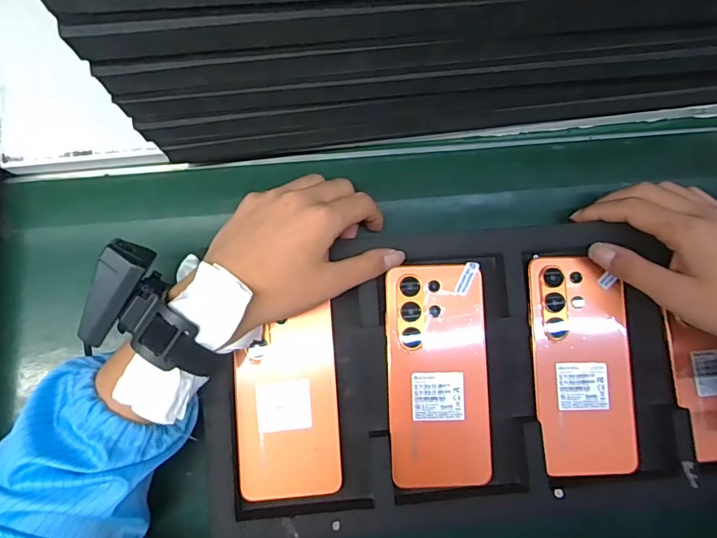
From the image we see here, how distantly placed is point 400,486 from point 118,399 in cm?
20.9

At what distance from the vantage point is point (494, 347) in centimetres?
38.6

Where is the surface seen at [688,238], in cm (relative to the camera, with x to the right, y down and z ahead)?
(22.7, -2.1, 33.0)

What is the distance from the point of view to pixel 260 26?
0.256 m

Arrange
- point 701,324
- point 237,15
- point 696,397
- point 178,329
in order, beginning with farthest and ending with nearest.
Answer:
point 696,397
point 701,324
point 178,329
point 237,15

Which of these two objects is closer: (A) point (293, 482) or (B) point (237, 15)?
(B) point (237, 15)

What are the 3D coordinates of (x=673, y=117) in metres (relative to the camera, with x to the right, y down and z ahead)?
(0.282, -0.136, 0.432)

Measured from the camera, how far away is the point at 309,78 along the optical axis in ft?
0.989

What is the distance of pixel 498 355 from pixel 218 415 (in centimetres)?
22.2

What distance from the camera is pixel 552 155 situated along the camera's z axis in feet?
1.387

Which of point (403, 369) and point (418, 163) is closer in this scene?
point (403, 369)

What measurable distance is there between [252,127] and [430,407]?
25.0cm

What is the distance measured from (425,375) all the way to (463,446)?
0.200 ft

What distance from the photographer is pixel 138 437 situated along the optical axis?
31.1 cm

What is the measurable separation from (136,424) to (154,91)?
8.26 inches

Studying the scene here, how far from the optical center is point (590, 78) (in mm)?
351

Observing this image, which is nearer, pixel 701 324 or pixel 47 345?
pixel 701 324

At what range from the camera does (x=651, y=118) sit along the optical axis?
43.2 centimetres

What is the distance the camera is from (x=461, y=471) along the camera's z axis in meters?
0.368

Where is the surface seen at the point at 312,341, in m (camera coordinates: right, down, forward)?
(-0.036, 0.057, 0.378)

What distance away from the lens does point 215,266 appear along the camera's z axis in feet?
1.064

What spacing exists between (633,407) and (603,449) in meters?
0.041

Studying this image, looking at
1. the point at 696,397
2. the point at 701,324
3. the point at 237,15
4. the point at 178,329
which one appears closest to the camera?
the point at 237,15
